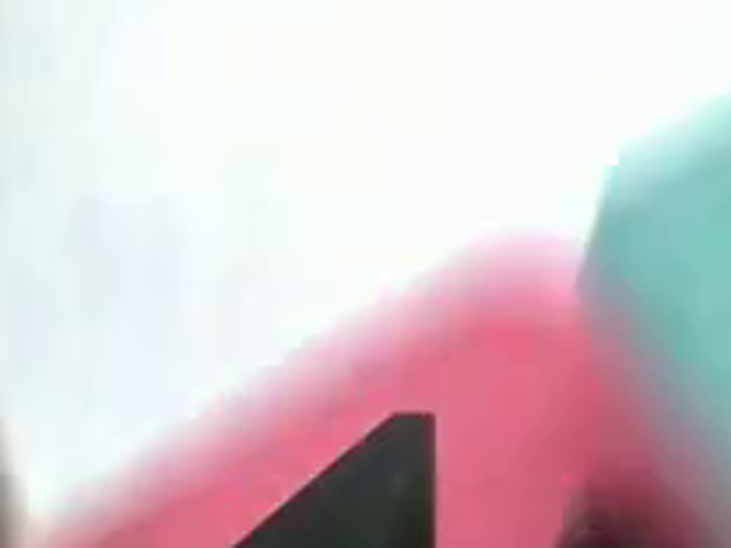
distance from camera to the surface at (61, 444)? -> Its depth is about 30.9 centimeters.
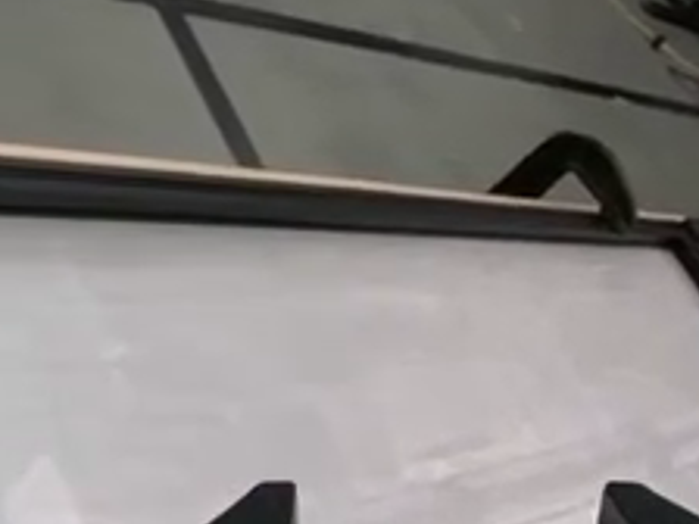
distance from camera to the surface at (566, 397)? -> Its depth is about 61.8 centimeters.
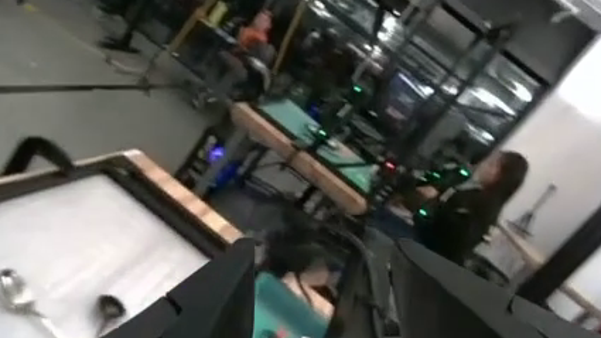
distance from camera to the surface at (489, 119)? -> Its depth is about 523.6 centimeters.
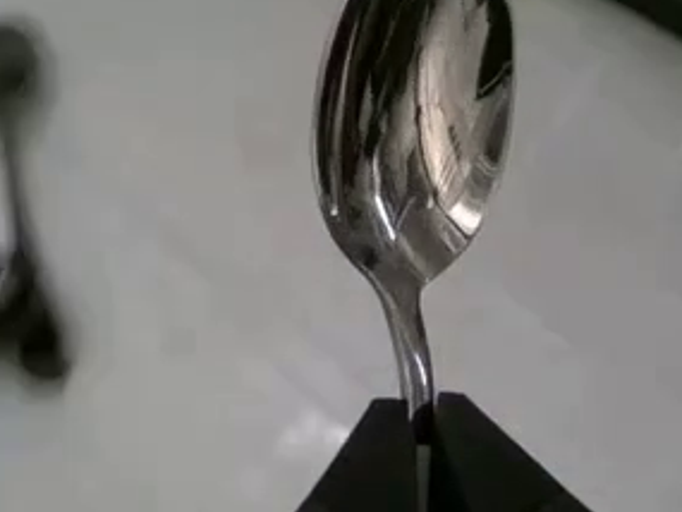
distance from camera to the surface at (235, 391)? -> Its depth is about 26.8 centimeters.
